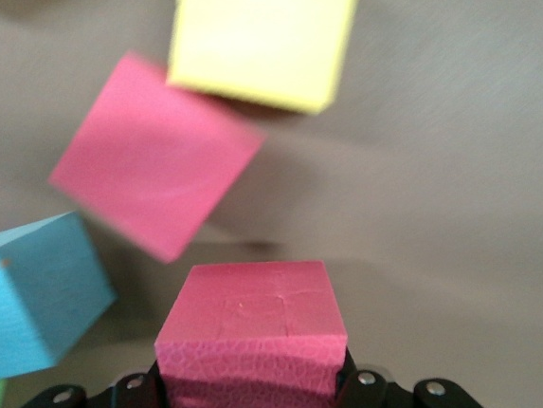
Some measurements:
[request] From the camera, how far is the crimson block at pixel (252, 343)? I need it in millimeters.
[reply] About 110 mm.
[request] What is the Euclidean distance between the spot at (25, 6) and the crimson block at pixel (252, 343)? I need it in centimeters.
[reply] About 20.1 cm.
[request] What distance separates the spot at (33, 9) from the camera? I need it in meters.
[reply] About 0.189 m.
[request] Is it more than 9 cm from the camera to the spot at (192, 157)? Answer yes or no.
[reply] Yes.
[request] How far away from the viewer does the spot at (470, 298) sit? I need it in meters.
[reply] About 0.215 m.
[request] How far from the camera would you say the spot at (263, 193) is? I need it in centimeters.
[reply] About 20.6 cm.
